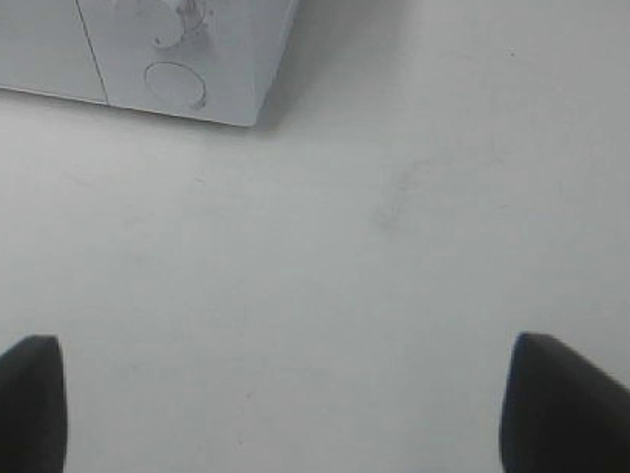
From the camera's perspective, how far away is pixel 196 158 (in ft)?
1.513

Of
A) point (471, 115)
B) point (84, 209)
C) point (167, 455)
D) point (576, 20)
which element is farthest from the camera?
point (576, 20)

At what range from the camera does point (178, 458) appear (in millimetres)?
367

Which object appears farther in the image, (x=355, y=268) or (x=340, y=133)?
(x=340, y=133)

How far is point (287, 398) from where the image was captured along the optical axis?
0.383 meters

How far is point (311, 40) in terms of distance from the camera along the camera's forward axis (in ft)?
1.692

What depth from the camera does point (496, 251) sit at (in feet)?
1.411

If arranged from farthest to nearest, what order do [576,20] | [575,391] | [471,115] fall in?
1. [576,20]
2. [471,115]
3. [575,391]

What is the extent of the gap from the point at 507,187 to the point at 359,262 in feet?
0.332

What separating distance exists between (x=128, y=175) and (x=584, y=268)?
0.860 ft

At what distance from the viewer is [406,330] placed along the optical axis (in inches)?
15.89

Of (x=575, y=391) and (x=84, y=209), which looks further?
(x=84, y=209)

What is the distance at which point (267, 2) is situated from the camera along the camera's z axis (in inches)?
16.36

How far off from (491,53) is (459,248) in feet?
0.510

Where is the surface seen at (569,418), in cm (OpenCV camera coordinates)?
(3.2, 2.3, 10.2)

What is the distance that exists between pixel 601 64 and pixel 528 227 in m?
0.143

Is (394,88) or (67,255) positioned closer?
(67,255)

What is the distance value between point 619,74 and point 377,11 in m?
0.163

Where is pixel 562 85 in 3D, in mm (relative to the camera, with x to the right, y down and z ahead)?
(158, -96, 496)

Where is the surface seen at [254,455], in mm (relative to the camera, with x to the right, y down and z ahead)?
(-29, 102, 368)

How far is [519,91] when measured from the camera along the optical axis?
493mm

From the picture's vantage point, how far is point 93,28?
1.334 ft

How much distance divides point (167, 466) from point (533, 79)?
32.4cm
